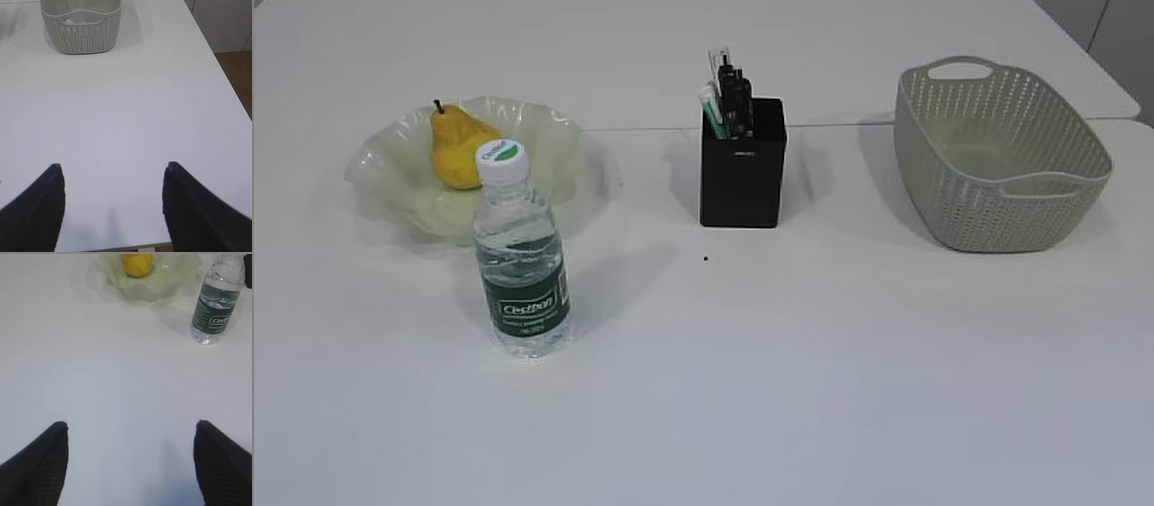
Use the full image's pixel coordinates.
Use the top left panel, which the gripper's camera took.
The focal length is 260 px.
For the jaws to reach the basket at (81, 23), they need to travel 1.9 in to the left, 1.3 in up and 15.4 in forward.
